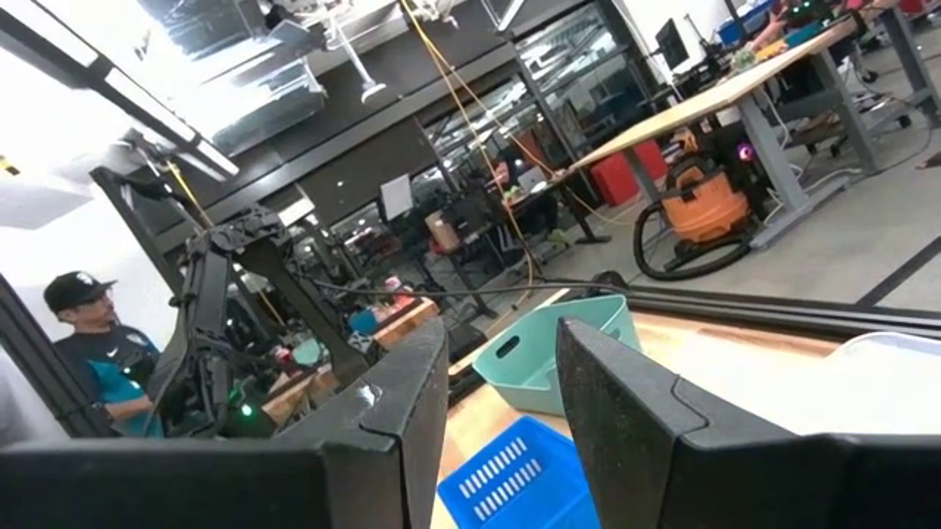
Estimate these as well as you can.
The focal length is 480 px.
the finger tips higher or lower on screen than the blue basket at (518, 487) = higher
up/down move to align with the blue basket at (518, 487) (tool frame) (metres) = down: 0.307
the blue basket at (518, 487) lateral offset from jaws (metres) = right: 0.037
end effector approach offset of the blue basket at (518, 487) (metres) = 0.256
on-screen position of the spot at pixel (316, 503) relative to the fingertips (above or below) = below
